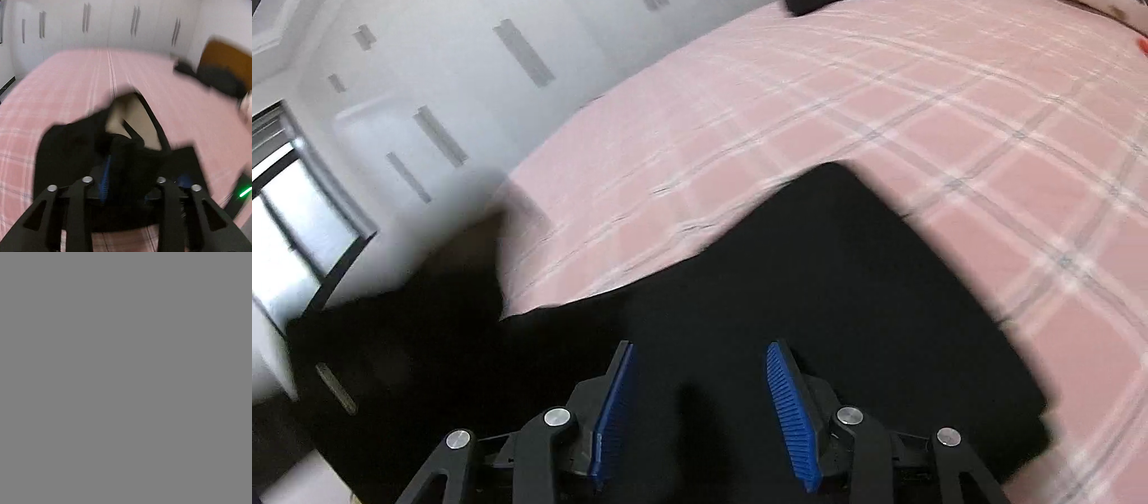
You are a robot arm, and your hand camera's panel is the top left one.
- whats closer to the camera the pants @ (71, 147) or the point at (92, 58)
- Pretty sure it's the pants @ (71, 147).
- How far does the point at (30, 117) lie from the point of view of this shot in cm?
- Maybe 30.1cm.
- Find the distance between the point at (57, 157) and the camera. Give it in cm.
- The point at (57, 157) sits about 22.2cm away.
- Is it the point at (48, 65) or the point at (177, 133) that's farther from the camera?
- The point at (48, 65) lies farther out.
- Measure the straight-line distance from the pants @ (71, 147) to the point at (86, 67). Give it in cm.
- roughly 56.7cm
